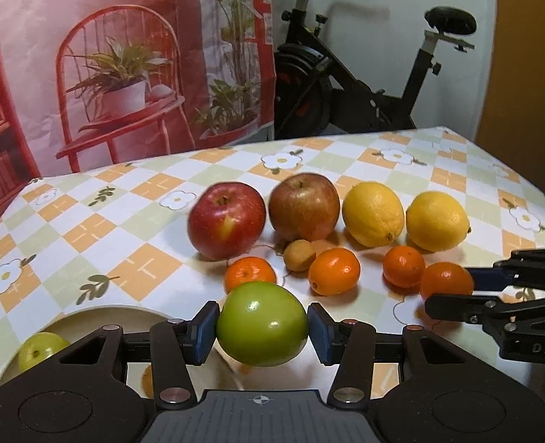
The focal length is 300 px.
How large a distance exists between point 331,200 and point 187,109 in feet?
2.759

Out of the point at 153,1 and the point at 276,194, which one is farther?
the point at 153,1

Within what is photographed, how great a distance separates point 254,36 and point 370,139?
0.851 m

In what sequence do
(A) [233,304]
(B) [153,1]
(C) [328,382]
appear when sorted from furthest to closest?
(B) [153,1] > (C) [328,382] > (A) [233,304]

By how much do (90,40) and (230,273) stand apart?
0.749 meters

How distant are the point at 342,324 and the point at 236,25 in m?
1.142

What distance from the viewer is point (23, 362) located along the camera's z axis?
0.121 metres

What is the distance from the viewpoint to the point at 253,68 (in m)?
1.095

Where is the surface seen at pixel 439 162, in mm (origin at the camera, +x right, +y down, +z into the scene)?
(265, -97, 411)

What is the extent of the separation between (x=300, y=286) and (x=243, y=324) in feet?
0.369

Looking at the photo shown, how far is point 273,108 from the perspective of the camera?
131.2cm

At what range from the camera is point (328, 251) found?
0.223 meters

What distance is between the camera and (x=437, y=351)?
0.076 meters

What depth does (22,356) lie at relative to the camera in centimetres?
12.4

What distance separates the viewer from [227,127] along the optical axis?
111.5 cm

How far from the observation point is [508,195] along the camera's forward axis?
1.107 ft

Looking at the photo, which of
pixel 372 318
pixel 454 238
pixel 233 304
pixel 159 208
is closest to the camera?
pixel 233 304

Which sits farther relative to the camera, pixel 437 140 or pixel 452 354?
pixel 437 140

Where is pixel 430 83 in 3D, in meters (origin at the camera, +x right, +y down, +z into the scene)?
(0.742, -0.657, 1.138)

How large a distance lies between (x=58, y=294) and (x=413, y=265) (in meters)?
0.316

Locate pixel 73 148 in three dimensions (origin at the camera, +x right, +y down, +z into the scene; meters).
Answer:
(-0.527, -0.203, 0.642)

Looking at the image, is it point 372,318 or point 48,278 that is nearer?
point 372,318

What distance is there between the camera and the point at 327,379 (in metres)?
0.170
